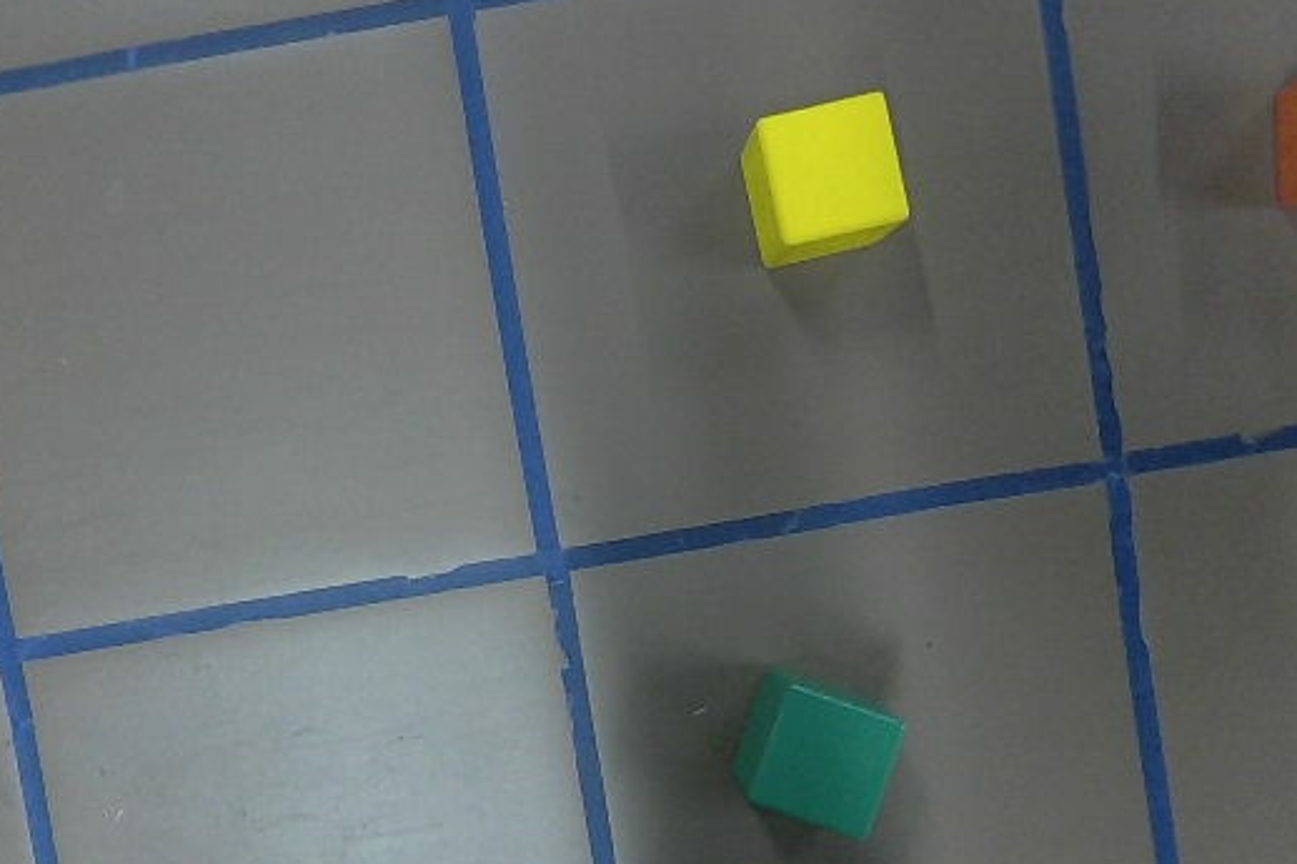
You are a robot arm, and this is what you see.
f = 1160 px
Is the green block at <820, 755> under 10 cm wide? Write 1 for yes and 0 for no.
1

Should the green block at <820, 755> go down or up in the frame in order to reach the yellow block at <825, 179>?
up

